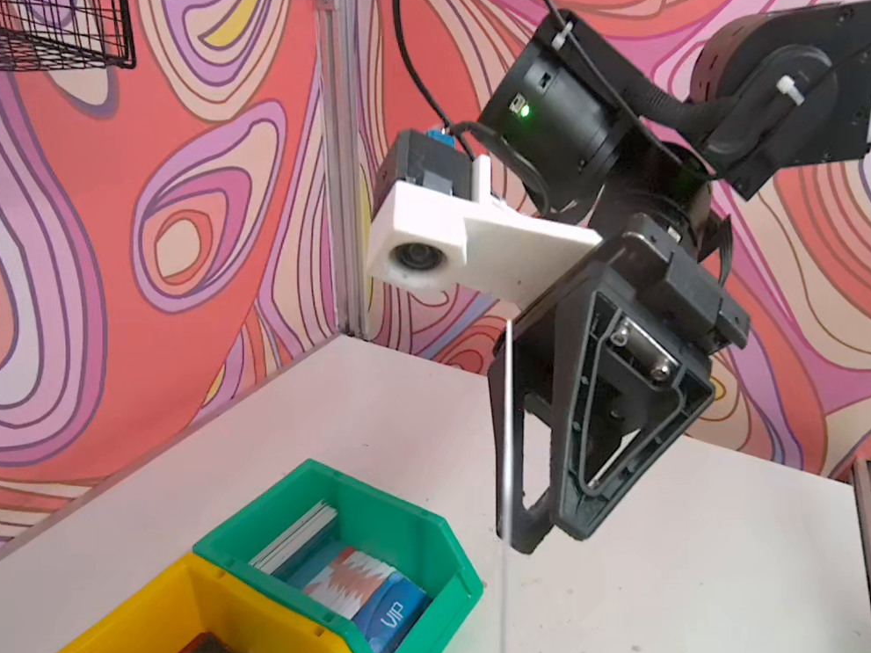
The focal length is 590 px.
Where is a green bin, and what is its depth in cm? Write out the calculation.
Location: (384, 524)
Edges: (264, 492), (448, 641)
Span in the image = sqrt((448 - 264)^2 + (641 - 492)^2) = 237 px
True span ≈ 18.7 cm
Distance from the camera = focal length * true span / span in the image = 590 * 18.7 / 237 = 46.6 cm
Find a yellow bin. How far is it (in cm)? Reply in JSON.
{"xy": [191, 601], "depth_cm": 42.9}
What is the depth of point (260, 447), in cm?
66.0
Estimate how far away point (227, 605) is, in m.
0.411
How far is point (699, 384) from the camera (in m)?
0.222
